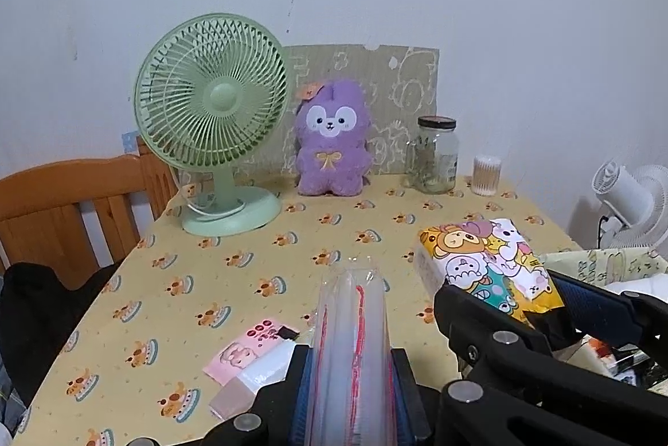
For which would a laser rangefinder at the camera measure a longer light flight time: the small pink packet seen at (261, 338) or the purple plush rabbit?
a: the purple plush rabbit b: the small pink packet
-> a
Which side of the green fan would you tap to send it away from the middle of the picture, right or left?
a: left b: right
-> b
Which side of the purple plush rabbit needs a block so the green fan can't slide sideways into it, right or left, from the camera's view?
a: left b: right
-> a
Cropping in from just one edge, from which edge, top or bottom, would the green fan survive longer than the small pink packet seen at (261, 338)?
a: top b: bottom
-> b
